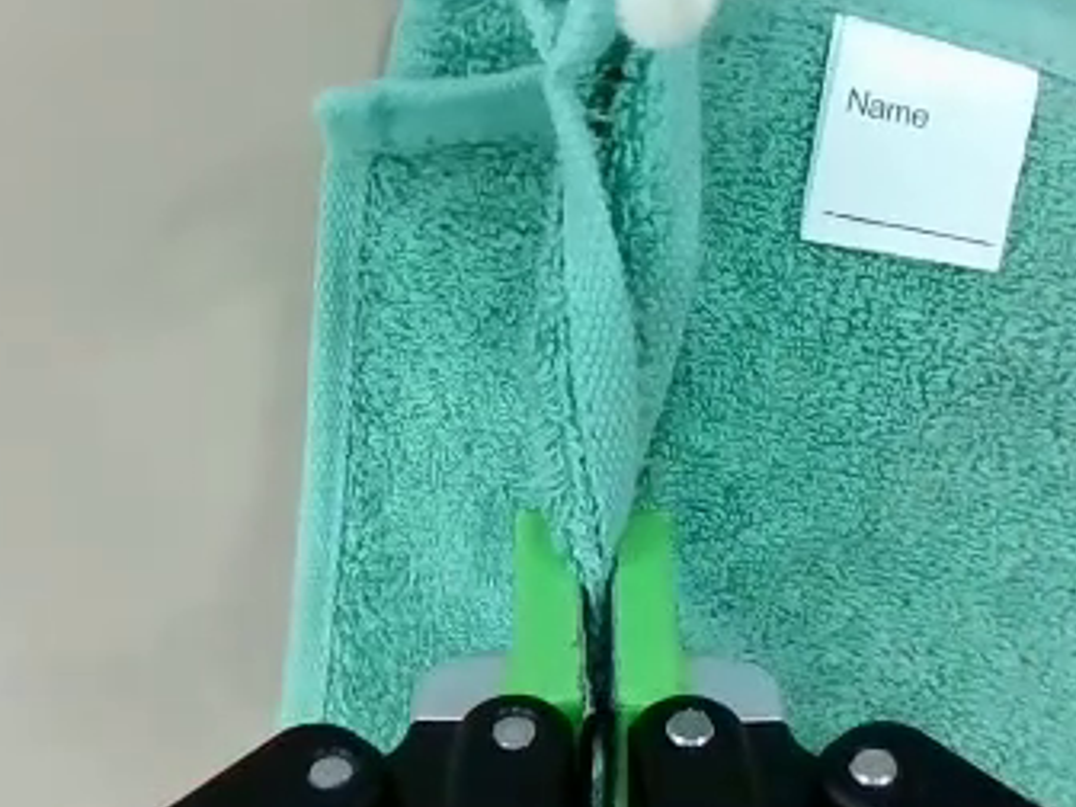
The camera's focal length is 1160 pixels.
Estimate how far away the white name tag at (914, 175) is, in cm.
17.3
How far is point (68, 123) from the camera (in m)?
0.196
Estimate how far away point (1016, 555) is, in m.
0.167
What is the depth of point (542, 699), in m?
0.110
